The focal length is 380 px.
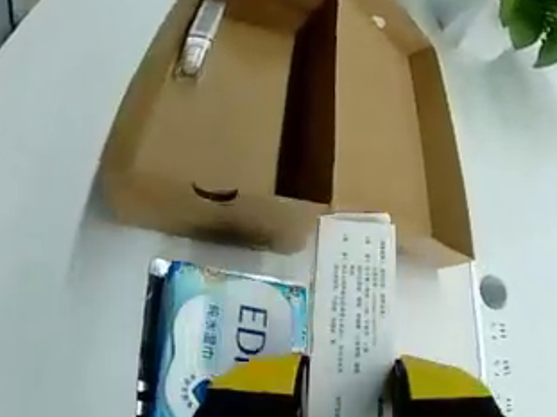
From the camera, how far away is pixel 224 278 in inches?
9.38

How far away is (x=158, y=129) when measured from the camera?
0.33 m

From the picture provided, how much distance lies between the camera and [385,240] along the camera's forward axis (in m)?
0.12

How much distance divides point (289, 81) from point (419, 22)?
0.33 metres

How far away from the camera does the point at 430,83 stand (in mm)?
413

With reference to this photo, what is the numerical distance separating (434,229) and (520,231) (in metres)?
0.16

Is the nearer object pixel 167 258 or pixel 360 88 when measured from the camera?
pixel 167 258

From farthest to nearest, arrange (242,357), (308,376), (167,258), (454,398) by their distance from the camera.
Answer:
(167,258) > (242,357) > (308,376) > (454,398)

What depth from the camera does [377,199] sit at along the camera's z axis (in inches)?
11.57

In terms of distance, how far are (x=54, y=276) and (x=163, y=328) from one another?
10.7cm

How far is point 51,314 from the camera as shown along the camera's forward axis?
24.3cm

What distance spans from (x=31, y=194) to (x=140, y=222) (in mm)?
108

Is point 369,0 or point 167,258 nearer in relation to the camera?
point 167,258

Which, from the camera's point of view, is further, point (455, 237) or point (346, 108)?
point (455, 237)

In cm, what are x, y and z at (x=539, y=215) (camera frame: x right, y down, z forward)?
(35.7, 1.6, 43.2)

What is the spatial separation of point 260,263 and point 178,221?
78mm

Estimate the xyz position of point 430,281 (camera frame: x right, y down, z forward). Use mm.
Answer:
(145, 74, 342)

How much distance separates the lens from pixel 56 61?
0.33 meters

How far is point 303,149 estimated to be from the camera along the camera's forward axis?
0.33m

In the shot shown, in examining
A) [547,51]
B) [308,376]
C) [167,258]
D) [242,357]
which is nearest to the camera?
[308,376]

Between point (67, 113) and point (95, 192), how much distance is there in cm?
9.1

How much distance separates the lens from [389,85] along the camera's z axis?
1.241 ft

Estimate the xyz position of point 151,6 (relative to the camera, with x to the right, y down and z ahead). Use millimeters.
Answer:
(-169, -242, 402)
